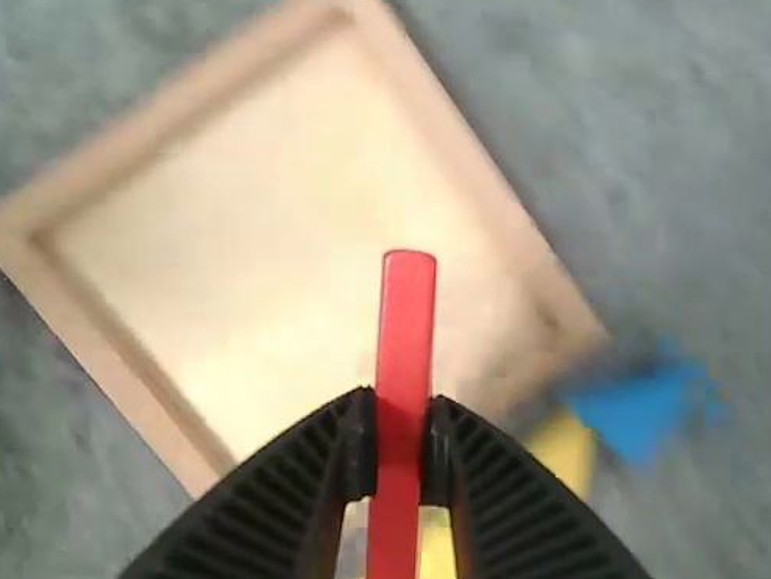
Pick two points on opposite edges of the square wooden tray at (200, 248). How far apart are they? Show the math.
Physical size ≈ 12.6 cm
Edge pixels: (116, 403), (479, 144)
Size in pixels = √((479 - 116)² + (403 - 144)²) = 446 px
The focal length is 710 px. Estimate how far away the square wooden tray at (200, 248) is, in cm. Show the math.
Distance = focal length · physical size / size in pixels = 710 · 12.6 / 446 = 20.1 cm
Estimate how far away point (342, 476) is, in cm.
11.1
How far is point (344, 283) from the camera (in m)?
0.202
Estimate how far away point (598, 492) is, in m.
0.221
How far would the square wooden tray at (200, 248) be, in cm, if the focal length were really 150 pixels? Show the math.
Distance = focal length · physical size / size in pixels = 150 · 12.6 / 446 = 4.2 cm
